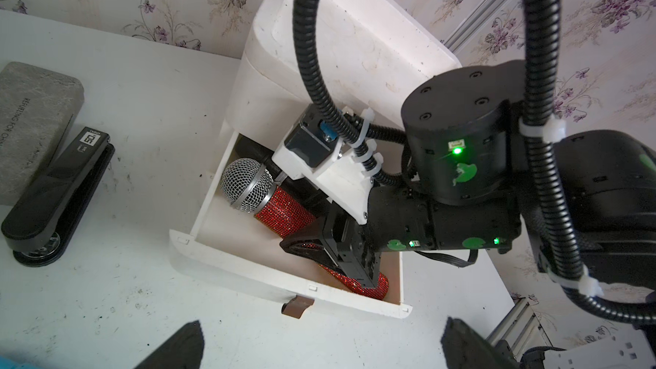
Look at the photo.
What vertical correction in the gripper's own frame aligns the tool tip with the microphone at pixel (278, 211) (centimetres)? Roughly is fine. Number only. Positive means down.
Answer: 4
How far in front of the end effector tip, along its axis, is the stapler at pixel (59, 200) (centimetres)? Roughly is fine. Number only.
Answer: 15
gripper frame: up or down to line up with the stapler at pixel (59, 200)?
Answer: down
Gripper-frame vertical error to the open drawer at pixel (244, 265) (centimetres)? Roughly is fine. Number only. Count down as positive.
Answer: 5
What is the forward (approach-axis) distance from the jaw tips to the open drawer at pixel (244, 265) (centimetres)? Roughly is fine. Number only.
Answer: 9
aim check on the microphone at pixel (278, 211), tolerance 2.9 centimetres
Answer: no
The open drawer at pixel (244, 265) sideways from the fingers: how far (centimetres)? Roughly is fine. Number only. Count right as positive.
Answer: -7
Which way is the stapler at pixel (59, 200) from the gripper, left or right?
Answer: left
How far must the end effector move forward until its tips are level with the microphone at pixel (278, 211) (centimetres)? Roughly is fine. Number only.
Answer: 16
